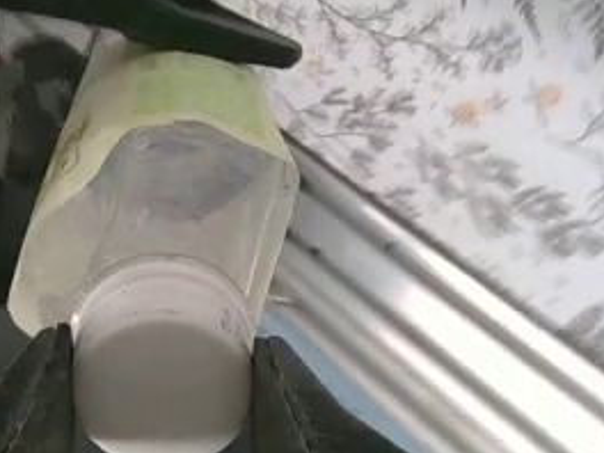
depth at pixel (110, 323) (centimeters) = 13.1
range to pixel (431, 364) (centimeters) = 47.5
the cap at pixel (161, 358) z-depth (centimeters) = 12.6
